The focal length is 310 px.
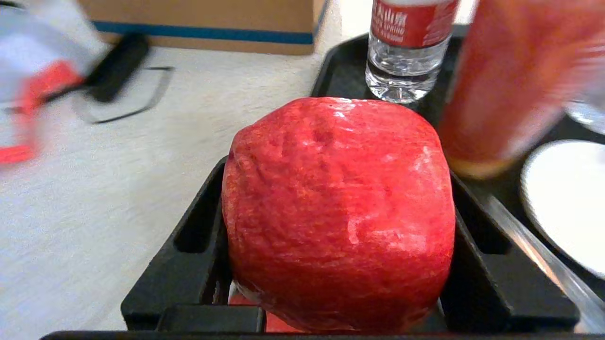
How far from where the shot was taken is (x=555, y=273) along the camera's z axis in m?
0.187

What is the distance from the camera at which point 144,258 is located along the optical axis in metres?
0.237

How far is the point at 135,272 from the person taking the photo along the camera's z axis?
233 millimetres

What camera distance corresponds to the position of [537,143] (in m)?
0.245

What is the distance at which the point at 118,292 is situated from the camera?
0.746 feet

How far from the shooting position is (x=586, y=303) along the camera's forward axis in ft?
0.576

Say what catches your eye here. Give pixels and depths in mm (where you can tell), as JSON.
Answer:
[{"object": "water bottle", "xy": [409, 47]}, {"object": "black tray", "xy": [340, 62], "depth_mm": 326}]
